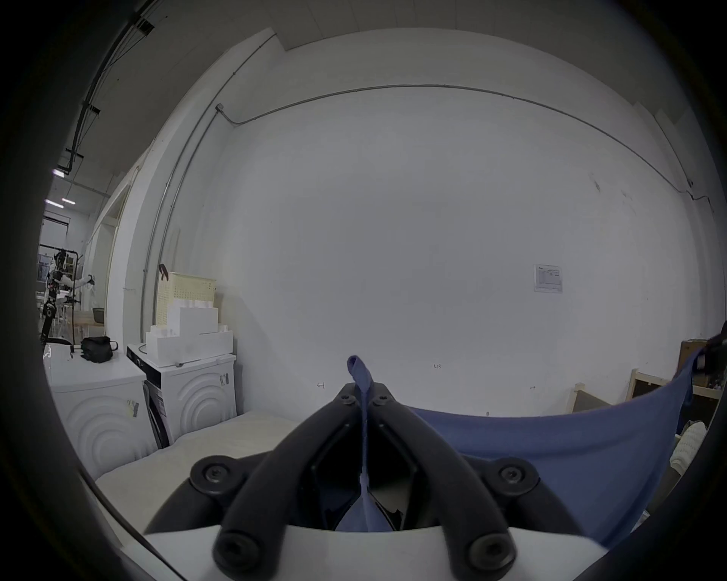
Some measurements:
the spot at pixel column 306, row 178 depth from viewpoint: 137.5 centimeters
camera proximity the spot at pixel column 255, row 288 vs the spot at pixel column 208, row 190: the spot at pixel column 255, row 288
extra camera distance the spot at pixel column 456, row 117 compared to the spot at pixel column 464, row 371: 15.3 centimeters
the spot at pixel column 190, row 285 distance to camera: 105.8 centimeters
